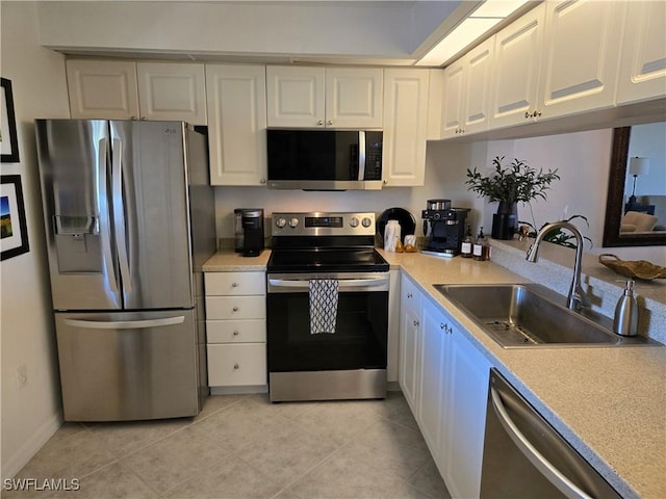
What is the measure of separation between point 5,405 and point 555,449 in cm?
238

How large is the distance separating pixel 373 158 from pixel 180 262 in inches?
53.8

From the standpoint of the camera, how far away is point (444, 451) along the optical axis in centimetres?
187

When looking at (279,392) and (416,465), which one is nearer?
(416,465)

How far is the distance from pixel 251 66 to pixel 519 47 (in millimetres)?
1600

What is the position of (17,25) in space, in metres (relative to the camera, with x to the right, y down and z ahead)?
(-1.62, -1.15, 2.16)

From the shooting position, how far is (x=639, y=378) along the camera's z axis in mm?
1199

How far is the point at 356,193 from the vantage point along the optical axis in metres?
3.21

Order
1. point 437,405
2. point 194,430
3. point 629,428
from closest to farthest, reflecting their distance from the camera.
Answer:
point 629,428, point 437,405, point 194,430

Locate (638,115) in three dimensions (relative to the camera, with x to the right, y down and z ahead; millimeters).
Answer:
(1130, -495, 1556)

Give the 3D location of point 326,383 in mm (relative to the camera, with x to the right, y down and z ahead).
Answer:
(-44, 865, 2721)

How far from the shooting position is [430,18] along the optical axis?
2.16 metres

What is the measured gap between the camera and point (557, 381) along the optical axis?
1193 millimetres

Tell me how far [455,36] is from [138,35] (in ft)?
5.82

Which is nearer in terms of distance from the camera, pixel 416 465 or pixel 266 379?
pixel 416 465

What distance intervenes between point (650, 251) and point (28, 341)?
3.62m

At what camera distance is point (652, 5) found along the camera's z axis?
117cm

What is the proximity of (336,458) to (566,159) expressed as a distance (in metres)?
2.58

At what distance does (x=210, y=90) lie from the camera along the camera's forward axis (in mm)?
2680

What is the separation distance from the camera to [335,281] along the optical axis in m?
2.59

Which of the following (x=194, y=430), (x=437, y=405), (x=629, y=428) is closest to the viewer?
(x=629, y=428)

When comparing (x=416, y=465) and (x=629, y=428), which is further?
(x=416, y=465)

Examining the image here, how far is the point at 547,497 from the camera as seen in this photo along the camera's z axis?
104 cm
